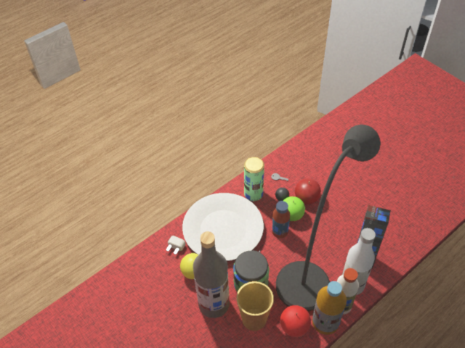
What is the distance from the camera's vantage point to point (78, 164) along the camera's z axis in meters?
2.643

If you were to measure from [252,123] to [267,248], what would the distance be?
137.2 cm

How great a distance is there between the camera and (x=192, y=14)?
131.65 inches

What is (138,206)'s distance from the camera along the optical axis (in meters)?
2.485

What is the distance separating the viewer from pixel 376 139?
4.085 feet

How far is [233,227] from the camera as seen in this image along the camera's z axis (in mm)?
1523

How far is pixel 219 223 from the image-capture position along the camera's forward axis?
5.024ft

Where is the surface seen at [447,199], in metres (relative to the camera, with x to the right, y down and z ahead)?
(0.592, 0.071, 1.572)

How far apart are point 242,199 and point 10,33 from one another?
2309 millimetres

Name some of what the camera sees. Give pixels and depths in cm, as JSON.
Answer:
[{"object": "plug", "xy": [176, 244], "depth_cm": 146.9}]

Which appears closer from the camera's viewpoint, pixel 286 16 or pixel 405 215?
pixel 405 215

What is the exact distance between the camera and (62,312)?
1383 mm

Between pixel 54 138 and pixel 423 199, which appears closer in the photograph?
pixel 423 199

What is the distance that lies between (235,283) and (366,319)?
953mm

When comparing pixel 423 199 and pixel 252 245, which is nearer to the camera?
pixel 252 245

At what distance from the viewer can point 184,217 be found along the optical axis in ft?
5.003

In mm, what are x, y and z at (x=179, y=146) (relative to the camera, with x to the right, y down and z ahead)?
(-253, -129, 2699)

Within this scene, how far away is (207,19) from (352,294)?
2.375 meters
